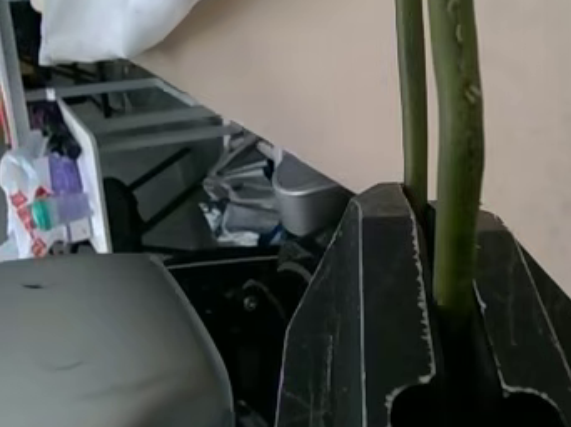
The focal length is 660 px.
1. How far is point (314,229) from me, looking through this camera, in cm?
Somewhere near 44.2cm.
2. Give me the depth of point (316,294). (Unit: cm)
Roughly 6.9cm.
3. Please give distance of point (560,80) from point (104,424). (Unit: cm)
They're about 22.9cm apart.
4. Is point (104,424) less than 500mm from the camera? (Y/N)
Y.
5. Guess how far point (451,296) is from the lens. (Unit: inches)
Depth: 2.5in.
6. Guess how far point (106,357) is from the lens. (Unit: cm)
Roughly 31.5cm.
